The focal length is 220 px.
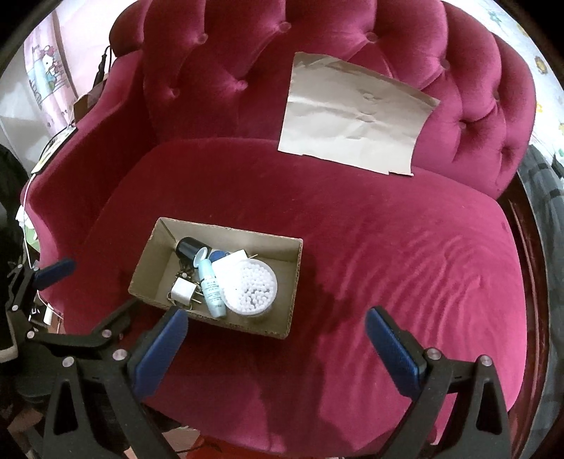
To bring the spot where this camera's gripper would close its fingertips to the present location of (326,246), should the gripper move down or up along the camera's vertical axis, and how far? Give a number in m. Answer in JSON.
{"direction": "up", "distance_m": 0.033}

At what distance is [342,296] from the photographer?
0.987 ft

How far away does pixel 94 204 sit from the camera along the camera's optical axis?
36.6cm

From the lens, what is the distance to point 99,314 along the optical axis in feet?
0.907

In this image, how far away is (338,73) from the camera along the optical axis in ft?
1.003

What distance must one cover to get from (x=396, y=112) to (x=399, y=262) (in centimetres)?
31.6

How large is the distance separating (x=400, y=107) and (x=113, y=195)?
2.247 ft

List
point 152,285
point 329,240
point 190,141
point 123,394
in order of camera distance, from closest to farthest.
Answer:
1. point 123,394
2. point 152,285
3. point 329,240
4. point 190,141

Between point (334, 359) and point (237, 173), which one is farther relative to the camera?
point (237, 173)

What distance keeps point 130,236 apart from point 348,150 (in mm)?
483

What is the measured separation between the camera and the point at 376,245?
1.099 feet

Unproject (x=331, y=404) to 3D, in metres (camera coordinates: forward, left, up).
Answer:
(0.229, -0.073, -0.217)

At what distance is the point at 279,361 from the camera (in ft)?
0.856

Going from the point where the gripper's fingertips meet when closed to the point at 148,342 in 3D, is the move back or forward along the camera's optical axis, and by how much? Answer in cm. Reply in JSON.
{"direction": "back", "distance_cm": 5.8}

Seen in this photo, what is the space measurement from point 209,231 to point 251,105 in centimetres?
33.1

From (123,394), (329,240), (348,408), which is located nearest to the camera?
(123,394)

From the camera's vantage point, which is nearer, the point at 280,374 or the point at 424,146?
the point at 280,374

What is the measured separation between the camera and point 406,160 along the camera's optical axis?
16.26 inches

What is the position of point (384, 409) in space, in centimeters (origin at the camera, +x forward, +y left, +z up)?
(21.6, -15.3, -23.8)

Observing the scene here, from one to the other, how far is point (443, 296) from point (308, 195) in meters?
0.309

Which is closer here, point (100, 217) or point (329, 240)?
point (329, 240)

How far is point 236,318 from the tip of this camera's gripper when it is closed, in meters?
0.177

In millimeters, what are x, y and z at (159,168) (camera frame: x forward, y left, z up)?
(442, 285, 184)

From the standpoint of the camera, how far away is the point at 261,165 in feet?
1.396

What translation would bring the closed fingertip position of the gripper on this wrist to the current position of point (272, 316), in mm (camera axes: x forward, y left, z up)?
(155, 9, -62)

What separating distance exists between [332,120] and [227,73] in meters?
0.261

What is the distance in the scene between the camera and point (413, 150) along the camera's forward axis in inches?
15.99
